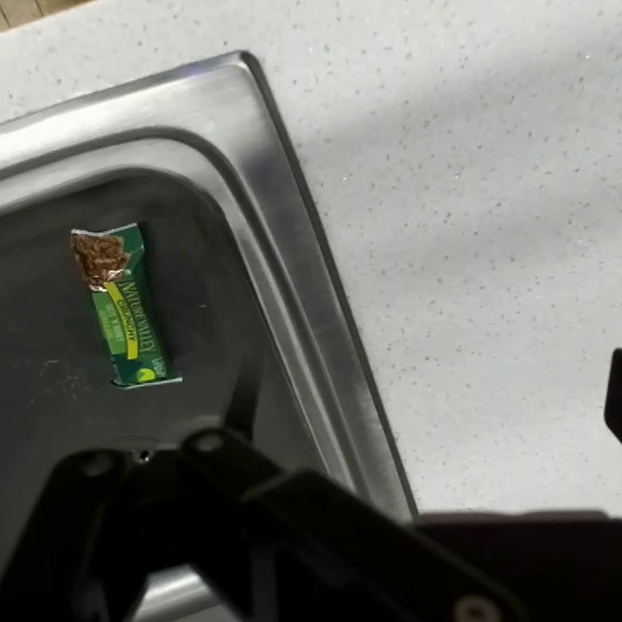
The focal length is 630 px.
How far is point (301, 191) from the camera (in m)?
0.357
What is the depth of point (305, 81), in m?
0.336
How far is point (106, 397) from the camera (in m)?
0.535
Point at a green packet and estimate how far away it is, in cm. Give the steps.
Pixel: (108, 251)
Edge pixels: (104, 232), (146, 384)
Span in the image = √((146 - 104)² + (384 - 232)²) = 158 px
Real span ≈ 13.0 cm
Distance from the camera = focal length × real span / span in the image = 630 × 13.0 / 158 = 51.8 cm
